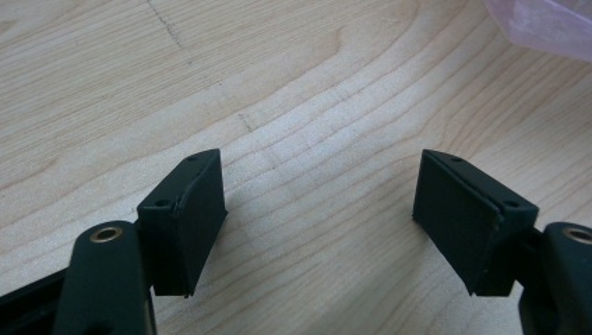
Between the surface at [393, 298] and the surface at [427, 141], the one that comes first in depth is the surface at [393, 298].
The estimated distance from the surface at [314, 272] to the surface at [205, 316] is 35mm.
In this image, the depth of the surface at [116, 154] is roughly 115mm.
